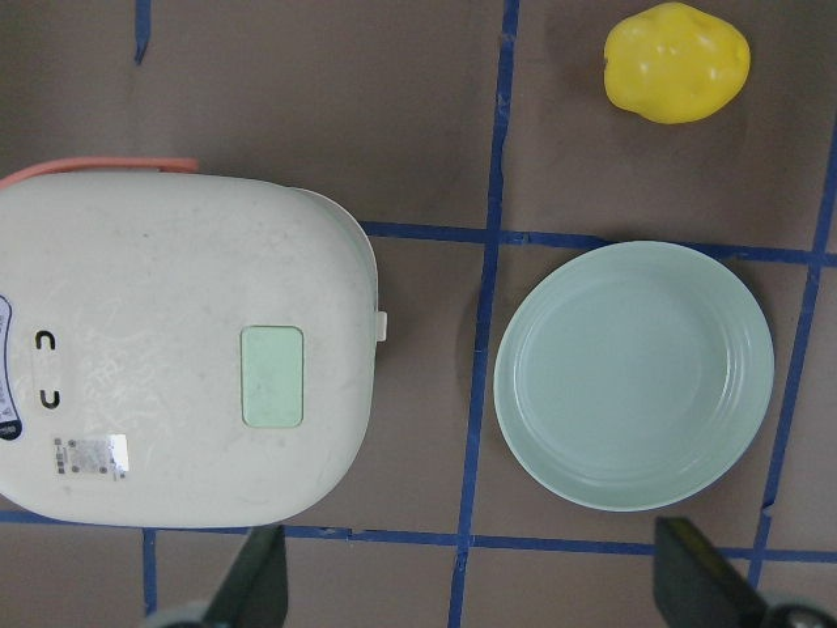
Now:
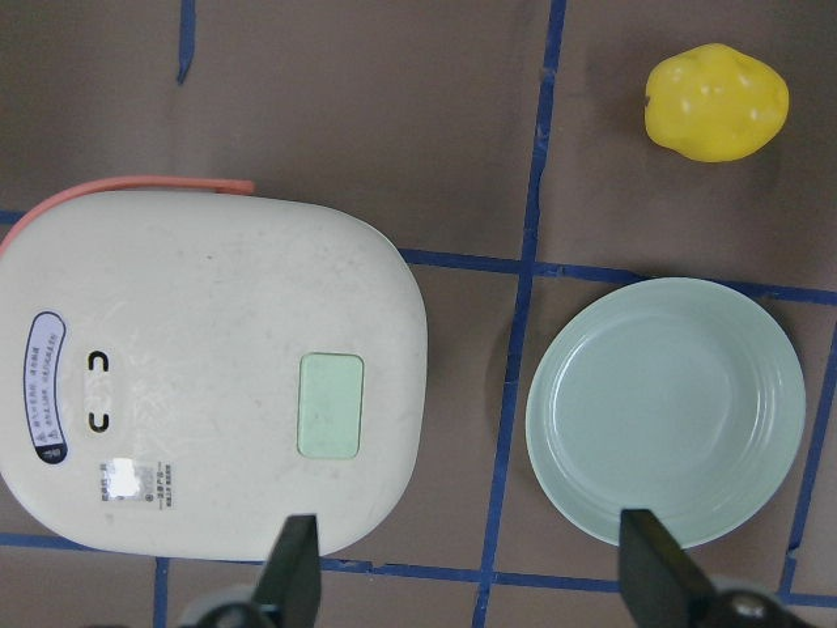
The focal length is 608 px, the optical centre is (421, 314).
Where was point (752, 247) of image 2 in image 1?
[719, 209]
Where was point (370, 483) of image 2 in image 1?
[317, 451]
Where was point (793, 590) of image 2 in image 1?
[768, 546]
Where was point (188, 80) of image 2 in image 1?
[146, 59]
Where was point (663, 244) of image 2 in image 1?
[629, 208]
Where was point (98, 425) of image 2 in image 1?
[50, 402]
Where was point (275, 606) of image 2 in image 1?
on the gripper
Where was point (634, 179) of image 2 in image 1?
[598, 144]
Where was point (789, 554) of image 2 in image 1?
[763, 511]
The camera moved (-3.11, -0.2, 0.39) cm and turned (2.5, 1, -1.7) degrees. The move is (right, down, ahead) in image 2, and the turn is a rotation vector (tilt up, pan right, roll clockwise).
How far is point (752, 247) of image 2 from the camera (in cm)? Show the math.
Same point in image 1: (719, 209)
Lens distortion: small
With the camera's turn undone = (719, 209) rotated by (-2.5, -1, 1.7) degrees = (707, 245)
Shift in x = 707 − 752 = -45 px
Pixels from centre = 707 − 421 = 286 px
Depth = (focal length × move right − pixels from centre × move ahead) ÷ shift = (608 × (-3.11) − 286 × 0.39) ÷ (-45) = (-1890.88 − 111.54) ÷ (-45) = -2002.42 ÷ (-45) = 44.5 cm
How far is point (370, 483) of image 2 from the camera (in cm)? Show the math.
Same point in image 1: (317, 451)
Lens distortion: small
With the camera's turn undone = (317, 451) rotated by (-2.5, -1, 1.7) degrees = (300, 476)
Shift in x = 300 − 370 = -70 px
Pixels from centre = 300 − 421 = -121 px
Depth = (focal length × move right − pixels from centre × move ahead) ÷ shift = (608 × (-3.11) − (-121) × 0.39) ÷ (-70) = (-1890.88 − (-47.19)) ÷ (-70) = -1843.69 ÷ (-70) = 26.3 cm
